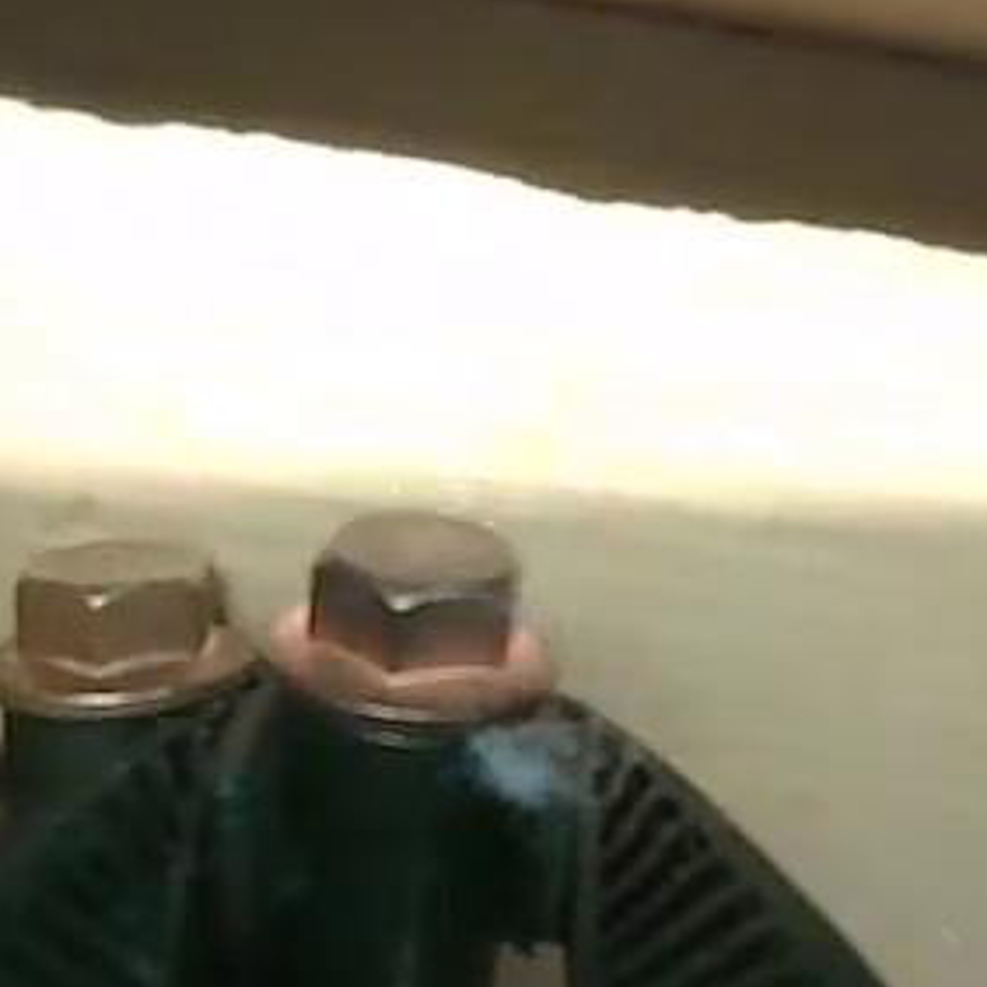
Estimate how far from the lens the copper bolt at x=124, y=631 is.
11.5cm.
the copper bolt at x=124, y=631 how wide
1.6cm.
